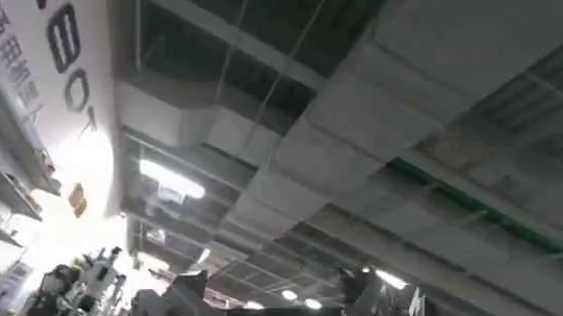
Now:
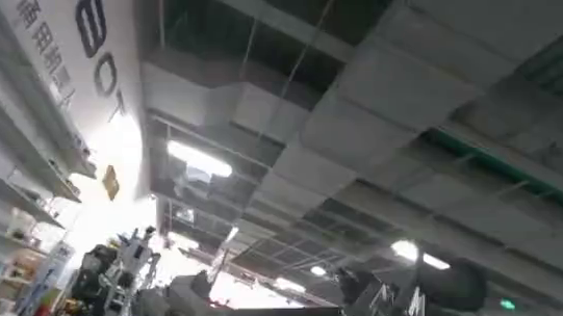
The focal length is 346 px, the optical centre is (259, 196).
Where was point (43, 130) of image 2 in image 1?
[4, 144]
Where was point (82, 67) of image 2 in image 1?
[52, 82]
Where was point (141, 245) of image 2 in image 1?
[105, 266]
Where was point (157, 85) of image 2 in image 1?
[131, 104]
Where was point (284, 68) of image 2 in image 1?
[259, 94]
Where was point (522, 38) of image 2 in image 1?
[477, 79]
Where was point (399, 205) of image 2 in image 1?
[368, 231]
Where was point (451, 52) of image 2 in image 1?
[414, 87]
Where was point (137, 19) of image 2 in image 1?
[113, 38]
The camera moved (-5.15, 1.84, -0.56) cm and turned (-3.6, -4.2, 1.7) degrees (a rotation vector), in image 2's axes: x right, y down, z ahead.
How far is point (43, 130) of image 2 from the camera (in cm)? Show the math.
In image 1: (4, 144)
Lens distortion: small
Without the rotation = (4, 144) rotated by (3.6, 4.2, -1.7) degrees = (37, 132)
Disparity in x = 37 - 43 = -6 px, too small to triangulate
Estimated depth: about 298.4 cm
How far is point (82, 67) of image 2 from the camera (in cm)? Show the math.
In image 1: (52, 82)
Lens distortion: small
Without the rotation = (52, 82) rotated by (3.6, 4.2, -1.7) degrees = (78, 68)
Disparity in x = 78 - 82 = -4 px, too small to triangulate
Estimated depth: about 338.3 cm
